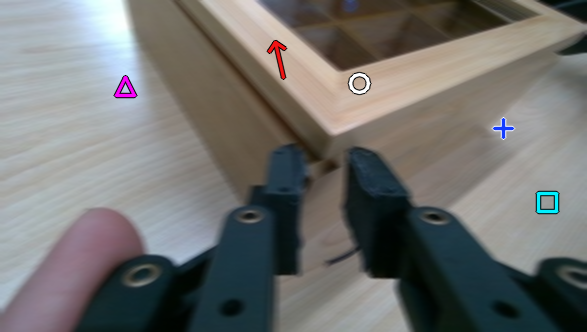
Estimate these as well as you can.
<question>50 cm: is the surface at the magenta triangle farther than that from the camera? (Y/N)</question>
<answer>N</answer>
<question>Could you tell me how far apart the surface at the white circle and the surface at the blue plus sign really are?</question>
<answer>Straight line: 24.1 cm.</answer>
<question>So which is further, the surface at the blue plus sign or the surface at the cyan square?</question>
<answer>The surface at the blue plus sign is deeper.</answer>
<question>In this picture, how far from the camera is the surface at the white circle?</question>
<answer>10.4 cm.</answer>
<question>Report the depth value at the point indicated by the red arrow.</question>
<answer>About 11.0 cm.</answer>
